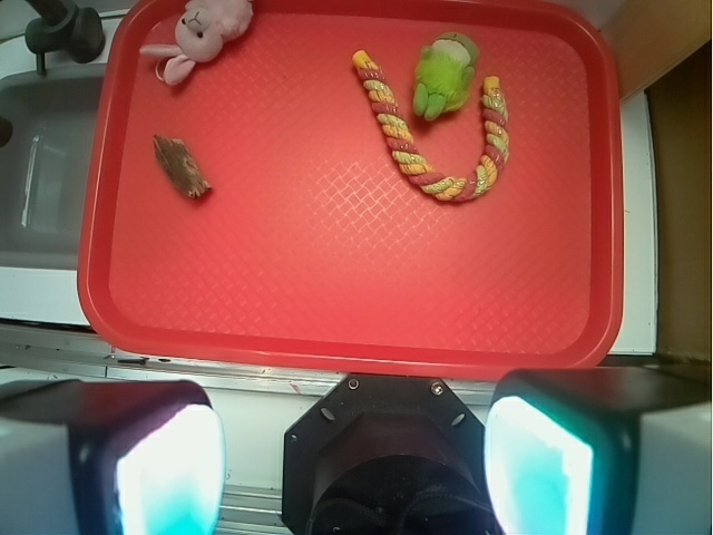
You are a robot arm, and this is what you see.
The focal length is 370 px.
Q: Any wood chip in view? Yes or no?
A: yes
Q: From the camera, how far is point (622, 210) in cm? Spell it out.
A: twenty-six centimetres
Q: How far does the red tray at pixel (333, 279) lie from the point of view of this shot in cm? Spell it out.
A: twenty-eight centimetres
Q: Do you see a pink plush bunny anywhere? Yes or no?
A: yes
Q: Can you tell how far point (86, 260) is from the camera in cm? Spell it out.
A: twenty-seven centimetres
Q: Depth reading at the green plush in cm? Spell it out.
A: twenty-six centimetres
